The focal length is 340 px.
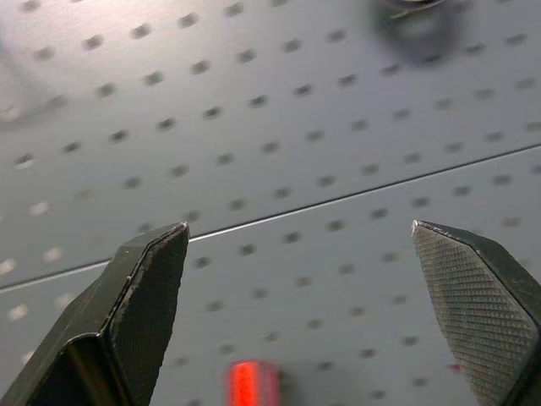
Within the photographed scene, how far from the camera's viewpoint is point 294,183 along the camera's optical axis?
0.684 ft

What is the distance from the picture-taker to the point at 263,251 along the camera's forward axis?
21.0 centimetres

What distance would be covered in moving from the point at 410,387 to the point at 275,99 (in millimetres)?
208

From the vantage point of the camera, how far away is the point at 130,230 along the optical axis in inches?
8.11

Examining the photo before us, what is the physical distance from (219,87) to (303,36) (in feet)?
0.20

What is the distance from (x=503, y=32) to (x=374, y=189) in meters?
0.13

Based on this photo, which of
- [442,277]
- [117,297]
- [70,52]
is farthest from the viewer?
[70,52]

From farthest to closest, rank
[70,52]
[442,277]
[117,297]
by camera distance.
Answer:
1. [70,52]
2. [442,277]
3. [117,297]

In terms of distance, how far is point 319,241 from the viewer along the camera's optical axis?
0.21 metres

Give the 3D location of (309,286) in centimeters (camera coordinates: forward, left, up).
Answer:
(21.2, -2.7, -5.1)

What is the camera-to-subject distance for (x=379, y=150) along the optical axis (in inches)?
8.28

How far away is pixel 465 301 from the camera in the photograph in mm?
77

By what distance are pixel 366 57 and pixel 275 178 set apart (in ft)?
0.31

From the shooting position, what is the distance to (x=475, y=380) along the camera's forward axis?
2.92 inches

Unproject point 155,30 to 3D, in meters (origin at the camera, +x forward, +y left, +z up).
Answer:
(0.201, 0.068, 0.107)

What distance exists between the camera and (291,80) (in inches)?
8.08

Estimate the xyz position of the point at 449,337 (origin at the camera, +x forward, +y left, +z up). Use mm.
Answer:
(85, -47, -34)

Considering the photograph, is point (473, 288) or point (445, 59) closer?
point (473, 288)

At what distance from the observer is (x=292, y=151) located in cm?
20.8

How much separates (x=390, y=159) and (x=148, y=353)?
18.4 cm

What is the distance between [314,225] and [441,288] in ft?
0.41

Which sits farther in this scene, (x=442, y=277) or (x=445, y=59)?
(x=445, y=59)

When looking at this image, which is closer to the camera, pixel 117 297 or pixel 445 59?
pixel 117 297
